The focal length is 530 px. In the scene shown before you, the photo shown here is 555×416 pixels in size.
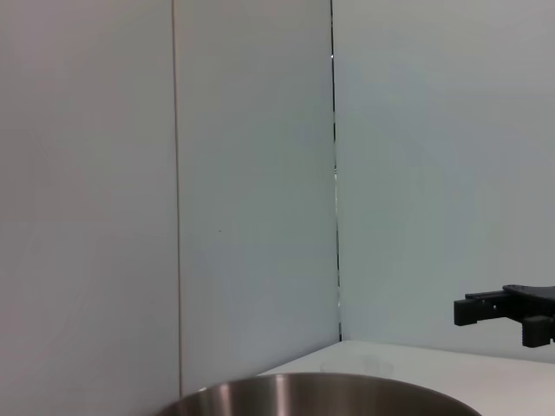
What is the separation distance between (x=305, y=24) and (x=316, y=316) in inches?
19.94

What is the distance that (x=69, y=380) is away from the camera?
1.721 ft

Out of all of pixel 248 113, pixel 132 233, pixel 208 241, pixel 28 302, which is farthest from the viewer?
pixel 248 113

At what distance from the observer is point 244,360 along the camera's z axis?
74.1 cm

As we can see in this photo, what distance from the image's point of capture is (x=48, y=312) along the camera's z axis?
1.669 feet

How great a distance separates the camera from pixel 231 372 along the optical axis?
0.72m

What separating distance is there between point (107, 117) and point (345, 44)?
559 millimetres

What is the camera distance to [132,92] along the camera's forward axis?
0.60m

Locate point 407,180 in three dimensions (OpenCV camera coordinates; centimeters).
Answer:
(22.9, -5.0, 89.7)

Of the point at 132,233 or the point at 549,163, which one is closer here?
the point at 132,233

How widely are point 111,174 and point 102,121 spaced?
57 mm

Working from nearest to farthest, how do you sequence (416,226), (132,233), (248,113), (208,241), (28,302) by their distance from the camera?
1. (28,302)
2. (132,233)
3. (208,241)
4. (248,113)
5. (416,226)

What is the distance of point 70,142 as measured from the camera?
1.761ft

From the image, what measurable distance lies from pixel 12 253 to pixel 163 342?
0.694ft

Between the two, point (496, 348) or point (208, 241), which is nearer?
point (208, 241)

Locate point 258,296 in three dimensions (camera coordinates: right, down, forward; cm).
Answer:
(-1.9, 12.8, 77.6)

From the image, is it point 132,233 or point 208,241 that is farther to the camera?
point 208,241

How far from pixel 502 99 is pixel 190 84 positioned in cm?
47.1

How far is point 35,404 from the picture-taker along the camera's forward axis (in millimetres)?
495

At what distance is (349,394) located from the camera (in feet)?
1.37

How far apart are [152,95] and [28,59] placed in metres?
0.15

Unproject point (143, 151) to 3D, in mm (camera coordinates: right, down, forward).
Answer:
(-149, -69, 614)

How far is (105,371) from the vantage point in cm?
55.8
